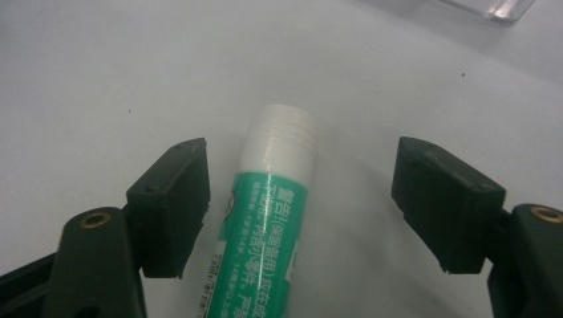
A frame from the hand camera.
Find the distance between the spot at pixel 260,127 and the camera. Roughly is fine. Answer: 0.10 meters.
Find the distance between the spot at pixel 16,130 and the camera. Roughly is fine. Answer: 0.13 meters.
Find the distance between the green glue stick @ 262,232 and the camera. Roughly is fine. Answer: 0.08 meters.
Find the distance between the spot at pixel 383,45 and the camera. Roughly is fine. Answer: 0.14 meters.
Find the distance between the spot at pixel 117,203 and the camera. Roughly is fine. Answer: 0.11 meters.
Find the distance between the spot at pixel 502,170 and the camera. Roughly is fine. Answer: 0.11 meters.
